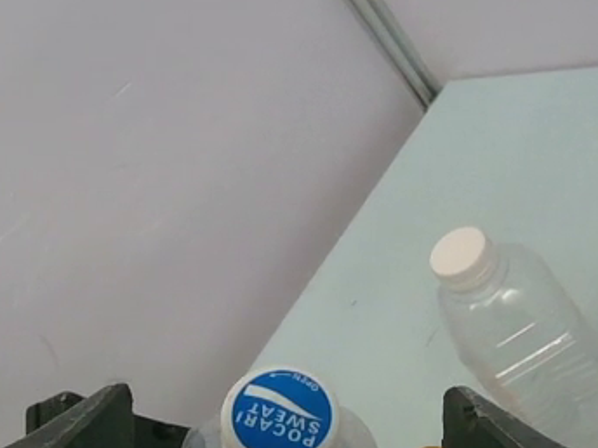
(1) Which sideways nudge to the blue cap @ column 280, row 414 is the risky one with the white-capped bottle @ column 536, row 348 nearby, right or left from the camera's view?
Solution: Right.
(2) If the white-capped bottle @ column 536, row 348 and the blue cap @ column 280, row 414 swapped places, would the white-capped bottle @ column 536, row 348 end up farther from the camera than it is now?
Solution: No.
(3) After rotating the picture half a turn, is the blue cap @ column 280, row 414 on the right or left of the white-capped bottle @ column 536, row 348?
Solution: Right.
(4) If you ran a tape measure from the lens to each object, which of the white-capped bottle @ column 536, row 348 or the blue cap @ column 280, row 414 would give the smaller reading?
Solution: The blue cap.
